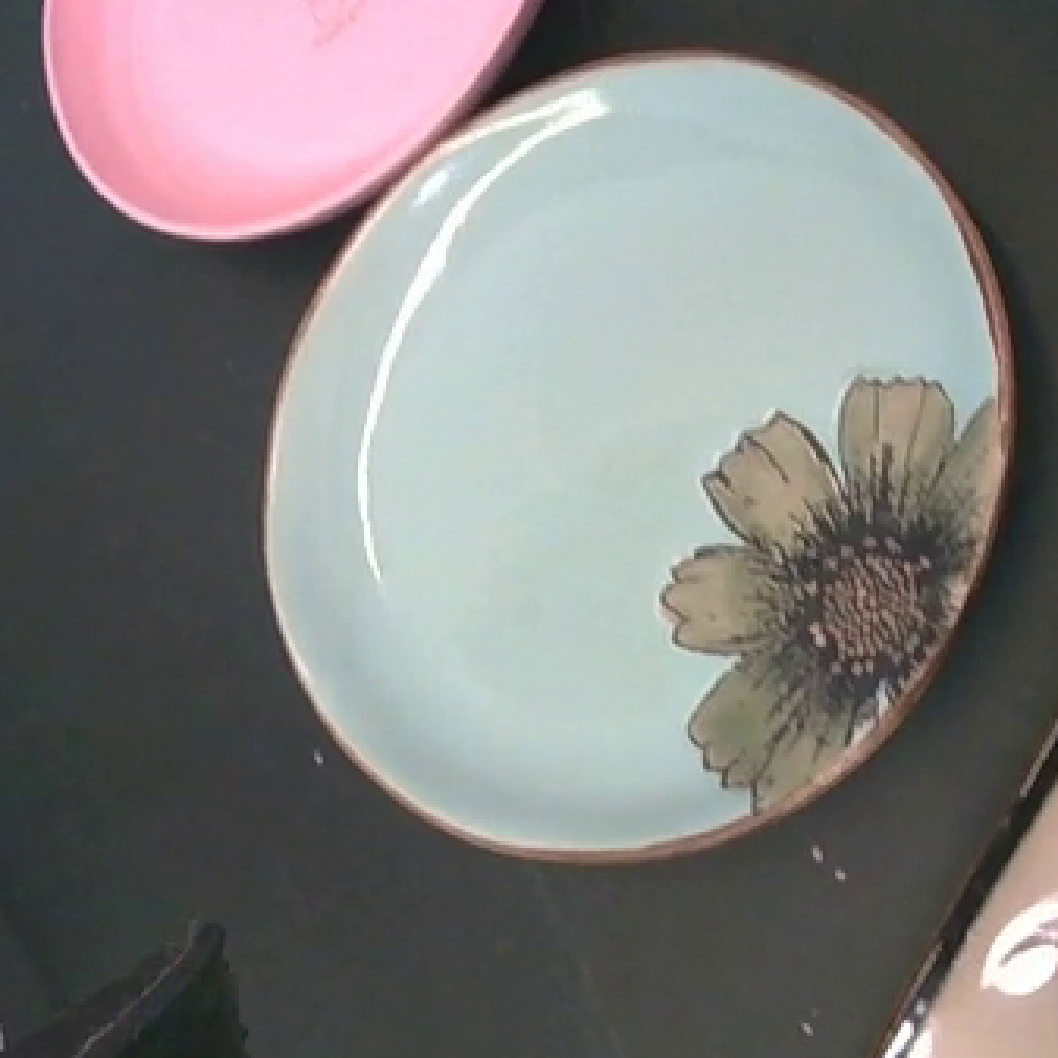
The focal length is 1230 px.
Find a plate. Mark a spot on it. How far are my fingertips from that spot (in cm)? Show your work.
Where the fingertips would meet: pixel (663, 1002), depth: about 9.6 cm
Plate: pixel (645, 428), depth: about 30.8 cm
Forward = object depth - fingertip depth = 30.8 - 9.6 = 21.2 cm
Right of the fingertips: about 0.2 cm
Down from the fingertips: about -7.0 cm
Total distance = sqrt(forward^2 + right^2 + down^2) = sqrt(21.2^2 + 0.2^2 + (-7.0)^2) = 22.3 cm
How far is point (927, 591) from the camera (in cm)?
25.9
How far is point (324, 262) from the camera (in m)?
0.371
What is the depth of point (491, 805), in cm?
30.0
